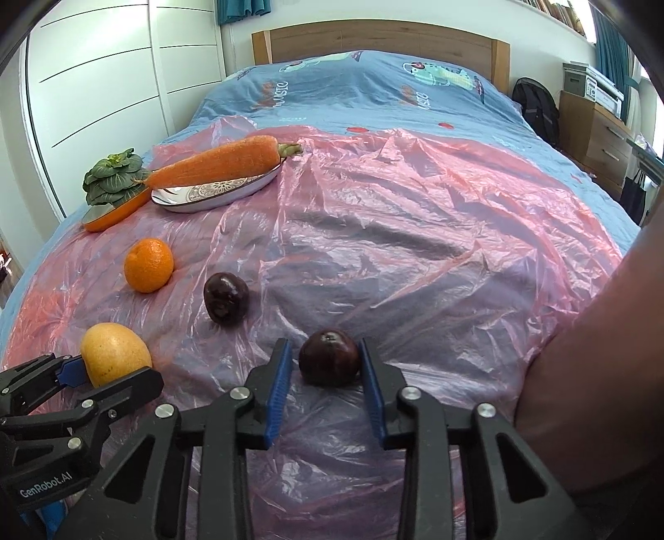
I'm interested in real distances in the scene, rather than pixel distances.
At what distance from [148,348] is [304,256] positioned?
0.12 m

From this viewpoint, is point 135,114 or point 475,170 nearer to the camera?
point 475,170

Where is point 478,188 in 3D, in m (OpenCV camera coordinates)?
(0.152, -0.089, 0.208)

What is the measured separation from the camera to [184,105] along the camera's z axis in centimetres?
100.9

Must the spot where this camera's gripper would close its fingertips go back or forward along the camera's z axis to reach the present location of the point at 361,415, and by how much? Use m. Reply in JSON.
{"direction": "back", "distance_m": 0.031}

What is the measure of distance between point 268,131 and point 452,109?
74.6 centimetres

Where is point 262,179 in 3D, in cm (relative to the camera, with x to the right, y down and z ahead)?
(-6.7, -10.7, 25.6)

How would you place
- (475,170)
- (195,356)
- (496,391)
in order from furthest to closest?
(475,170) → (195,356) → (496,391)

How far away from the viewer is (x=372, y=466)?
82mm

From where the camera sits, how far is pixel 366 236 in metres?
0.17

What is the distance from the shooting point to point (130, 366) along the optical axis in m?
0.10

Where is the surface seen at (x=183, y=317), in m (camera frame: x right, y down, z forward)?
(-0.089, 0.025, 0.143)

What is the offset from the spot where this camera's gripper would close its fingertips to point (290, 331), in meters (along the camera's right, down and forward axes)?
(-0.018, -0.009, 0.000)

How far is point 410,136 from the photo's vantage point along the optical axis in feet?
0.99

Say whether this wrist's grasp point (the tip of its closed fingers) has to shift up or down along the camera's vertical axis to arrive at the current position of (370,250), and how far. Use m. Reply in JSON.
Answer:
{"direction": "up", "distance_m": 0.054}

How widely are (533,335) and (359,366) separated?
10.6cm

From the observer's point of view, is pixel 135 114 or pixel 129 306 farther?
pixel 135 114

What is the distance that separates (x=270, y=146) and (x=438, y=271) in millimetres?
231

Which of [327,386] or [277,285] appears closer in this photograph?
[327,386]

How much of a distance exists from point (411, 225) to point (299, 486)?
0.550 feet

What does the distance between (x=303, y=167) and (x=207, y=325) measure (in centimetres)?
21.0

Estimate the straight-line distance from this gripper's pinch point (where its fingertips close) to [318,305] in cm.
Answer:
2.3

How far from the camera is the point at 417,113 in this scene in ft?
1.87

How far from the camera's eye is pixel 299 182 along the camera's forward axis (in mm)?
239

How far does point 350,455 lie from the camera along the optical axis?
0.284ft

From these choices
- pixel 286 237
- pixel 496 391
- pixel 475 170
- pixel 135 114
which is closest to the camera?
pixel 496 391

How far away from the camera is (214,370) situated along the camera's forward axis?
117 mm
